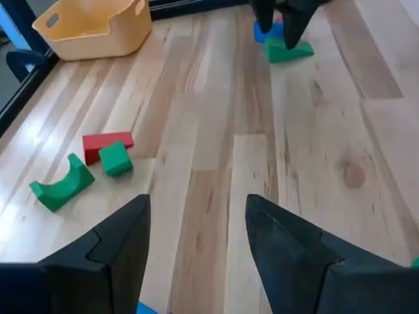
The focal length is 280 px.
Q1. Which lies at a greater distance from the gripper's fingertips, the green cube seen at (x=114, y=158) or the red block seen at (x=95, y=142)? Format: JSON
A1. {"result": "red block"}

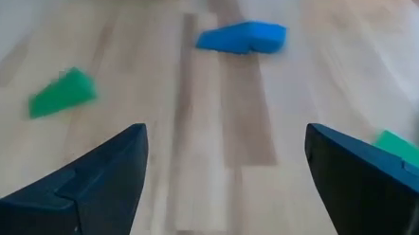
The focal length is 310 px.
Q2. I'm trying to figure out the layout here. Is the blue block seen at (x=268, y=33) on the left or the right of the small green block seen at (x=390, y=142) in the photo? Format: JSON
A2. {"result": "left"}

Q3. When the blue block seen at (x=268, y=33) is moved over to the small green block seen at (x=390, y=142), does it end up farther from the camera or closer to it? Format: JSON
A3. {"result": "closer"}

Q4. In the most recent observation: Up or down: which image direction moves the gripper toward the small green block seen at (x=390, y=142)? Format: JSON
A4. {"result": "down"}

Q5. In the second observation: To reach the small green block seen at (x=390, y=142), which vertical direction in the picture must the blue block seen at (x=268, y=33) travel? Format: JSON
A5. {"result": "down"}

